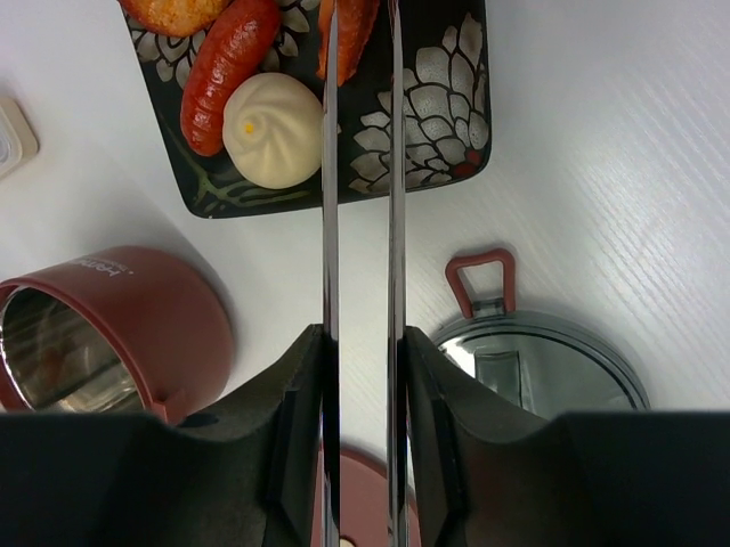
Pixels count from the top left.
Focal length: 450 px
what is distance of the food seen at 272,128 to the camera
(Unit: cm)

The camera is 22.0 cm from the food seen at 272,128.

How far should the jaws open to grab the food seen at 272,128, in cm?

It measures about 5.2 cm.

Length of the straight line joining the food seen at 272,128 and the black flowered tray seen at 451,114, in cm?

Around 8.8 cm.

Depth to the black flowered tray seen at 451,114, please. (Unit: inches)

8.5 in, roughly.

